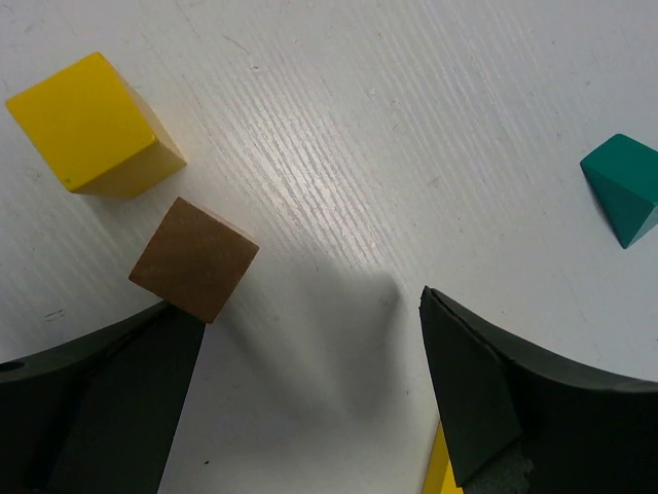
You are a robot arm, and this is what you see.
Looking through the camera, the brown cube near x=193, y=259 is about 10.1 cm away.
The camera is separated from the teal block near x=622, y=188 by 17.3 cm.
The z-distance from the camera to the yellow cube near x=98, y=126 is 9.4 cm.
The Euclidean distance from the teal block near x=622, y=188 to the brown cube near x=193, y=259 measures 17.9 cm.
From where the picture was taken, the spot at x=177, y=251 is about 10.0 cm away.
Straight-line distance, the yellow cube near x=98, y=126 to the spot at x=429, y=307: 11.0 cm.
